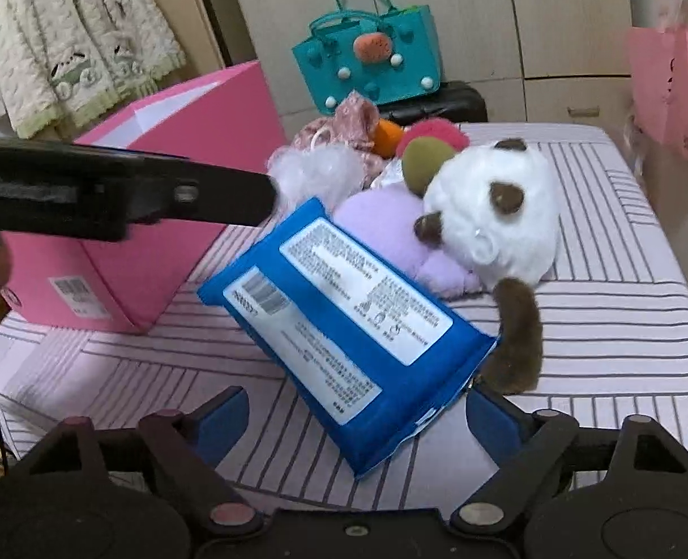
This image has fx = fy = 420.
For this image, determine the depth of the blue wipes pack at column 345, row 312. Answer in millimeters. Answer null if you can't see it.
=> The blue wipes pack at column 345, row 312 sits about 191 mm away.
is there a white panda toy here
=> Yes
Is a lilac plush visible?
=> Yes
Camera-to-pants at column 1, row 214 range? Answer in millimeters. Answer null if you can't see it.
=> null
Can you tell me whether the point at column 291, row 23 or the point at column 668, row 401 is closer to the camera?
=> The point at column 668, row 401 is nearer.
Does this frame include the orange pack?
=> No
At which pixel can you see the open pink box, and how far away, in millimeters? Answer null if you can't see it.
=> column 216, row 127, 335 mm
